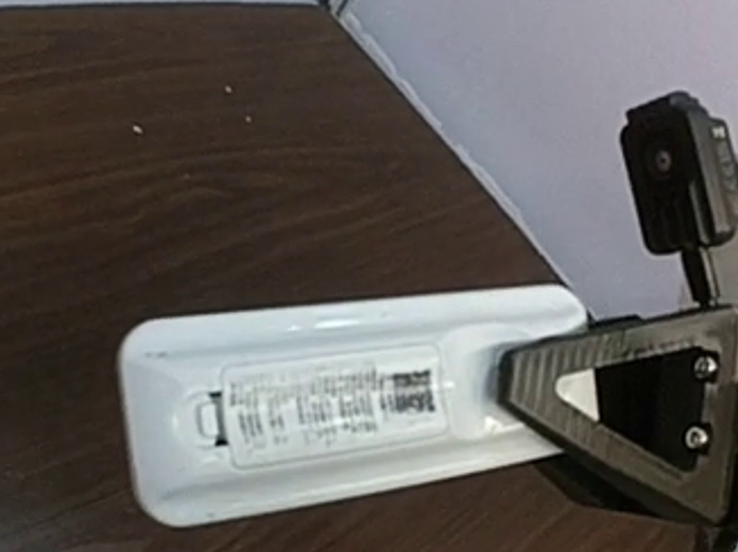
| the printed label depth (from camera) | 172 millimetres |
| estimated width of the printed label | 23 millimetres |
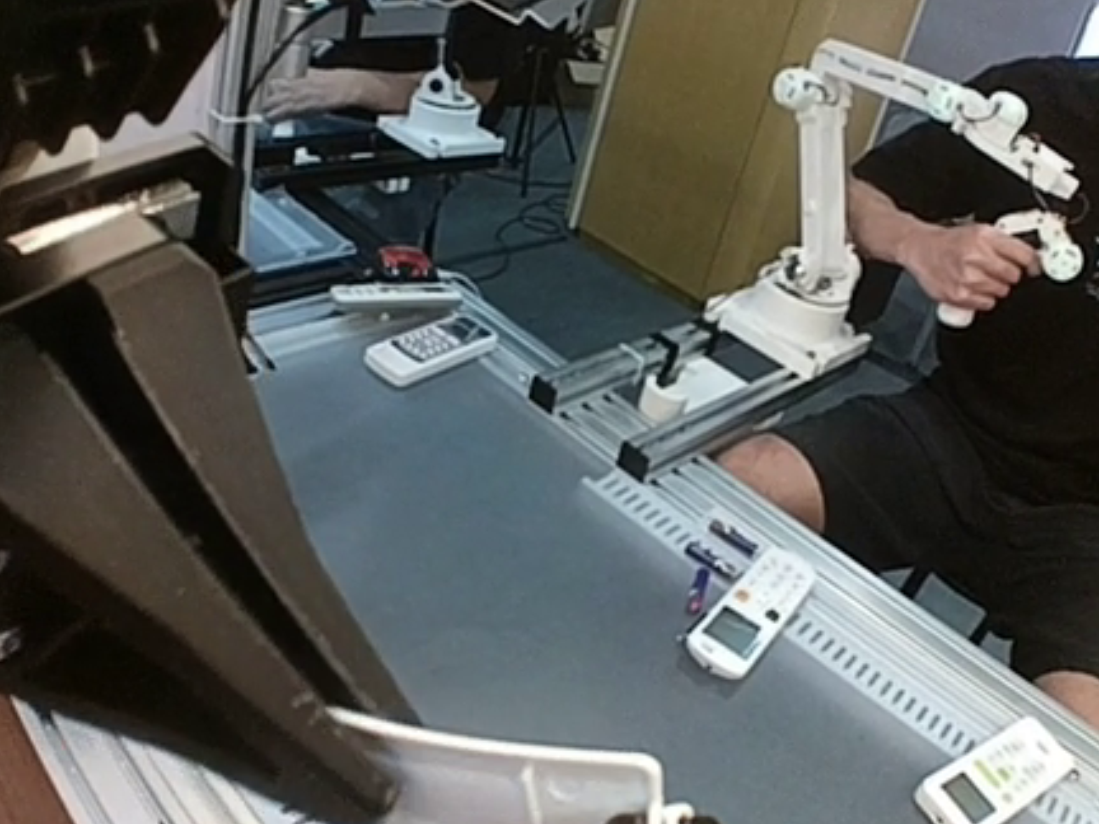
| the remote control at [728, 639] depth (from camera) | 566 millimetres |
| estimated width of the remote control at [728, 639] | 46 millimetres |
